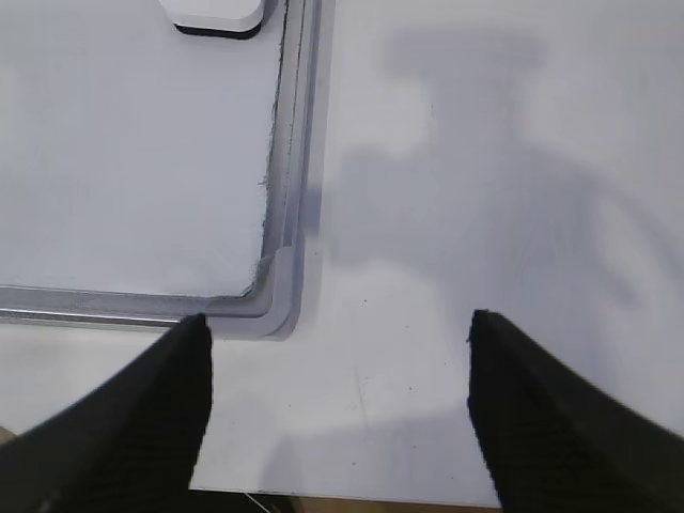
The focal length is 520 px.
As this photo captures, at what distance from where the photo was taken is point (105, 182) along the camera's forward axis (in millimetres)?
297

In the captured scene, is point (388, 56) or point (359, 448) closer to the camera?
point (359, 448)

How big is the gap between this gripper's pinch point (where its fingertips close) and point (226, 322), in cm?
15.6

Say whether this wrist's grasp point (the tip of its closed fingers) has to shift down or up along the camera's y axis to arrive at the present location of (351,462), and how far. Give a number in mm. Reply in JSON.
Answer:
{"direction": "down", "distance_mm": 85}

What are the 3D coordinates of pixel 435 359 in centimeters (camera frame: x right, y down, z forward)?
(4.8, 6.4, 27.7)

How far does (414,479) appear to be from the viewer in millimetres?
258

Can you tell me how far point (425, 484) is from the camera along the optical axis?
0.844ft

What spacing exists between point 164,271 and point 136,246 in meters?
0.022

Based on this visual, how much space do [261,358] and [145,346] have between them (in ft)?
0.197

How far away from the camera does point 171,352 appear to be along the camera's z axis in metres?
0.098

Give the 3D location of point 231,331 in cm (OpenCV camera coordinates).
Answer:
(-5.7, 4.7, 26.3)

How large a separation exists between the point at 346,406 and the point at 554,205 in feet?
0.542

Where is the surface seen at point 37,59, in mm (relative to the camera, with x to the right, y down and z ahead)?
(-188, -109, 324)

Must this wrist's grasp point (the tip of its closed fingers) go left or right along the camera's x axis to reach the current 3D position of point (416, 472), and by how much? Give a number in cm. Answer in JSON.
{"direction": "right", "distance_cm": 3.6}

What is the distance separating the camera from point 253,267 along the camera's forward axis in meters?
0.280

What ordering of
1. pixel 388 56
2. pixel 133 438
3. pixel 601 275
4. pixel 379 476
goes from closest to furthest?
1. pixel 133 438
2. pixel 379 476
3. pixel 601 275
4. pixel 388 56

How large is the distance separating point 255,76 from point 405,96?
9.3cm

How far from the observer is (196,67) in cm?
32.4

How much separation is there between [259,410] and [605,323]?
0.190 m

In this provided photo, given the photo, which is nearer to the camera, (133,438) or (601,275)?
(133,438)

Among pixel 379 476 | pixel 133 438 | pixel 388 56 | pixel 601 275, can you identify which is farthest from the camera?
pixel 388 56

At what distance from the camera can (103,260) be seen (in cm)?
28.2

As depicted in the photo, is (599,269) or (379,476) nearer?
(379,476)

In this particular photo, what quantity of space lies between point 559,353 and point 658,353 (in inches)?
2.09

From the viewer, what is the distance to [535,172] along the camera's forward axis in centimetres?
31.5

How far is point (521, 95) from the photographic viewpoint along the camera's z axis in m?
0.332

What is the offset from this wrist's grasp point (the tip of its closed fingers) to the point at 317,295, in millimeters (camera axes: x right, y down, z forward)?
(-13, 6, 165)
